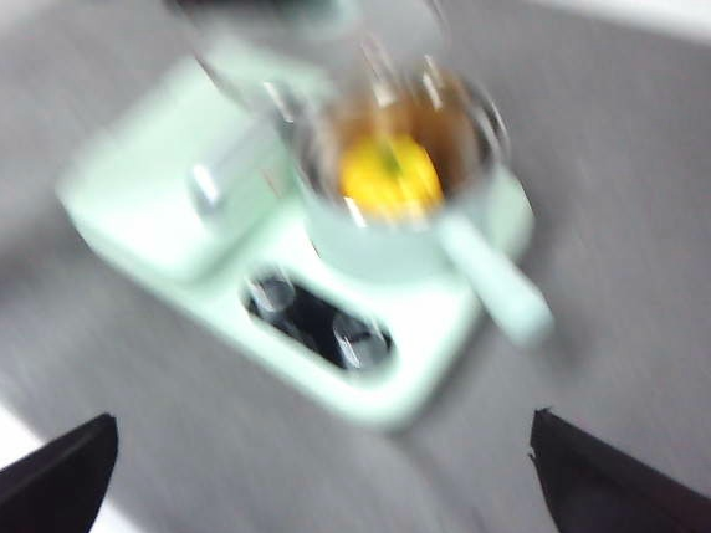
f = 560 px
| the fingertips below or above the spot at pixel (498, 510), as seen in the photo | above |
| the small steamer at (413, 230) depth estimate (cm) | 38.0 |
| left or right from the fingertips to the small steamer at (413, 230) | right |
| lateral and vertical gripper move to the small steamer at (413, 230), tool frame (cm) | 6.1 to the right, 2.4 down |
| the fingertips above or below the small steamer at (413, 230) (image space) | below |
